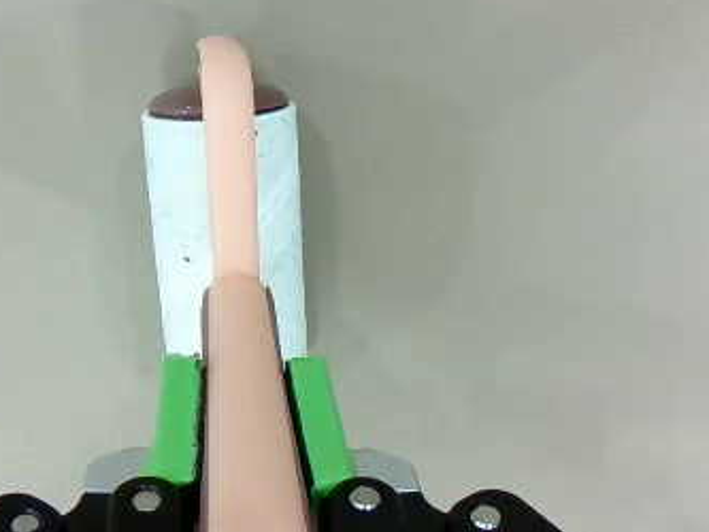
* **the point at [286, 520] observed depth (centimetres):** 10.9
* **the point at [18, 399] depth estimate (centimetres):** 27.5
* **closer to viewer the point at [28, 260] vs the point at [652, 486]:** point at [28, 260]
* **the point at [452, 443] camera distance (centimetres):** 30.0
* **camera range to the point at [707, 458] (centimetres):** 32.1
* **estimated depth of the point at [67, 296] (centimetres):** 26.0
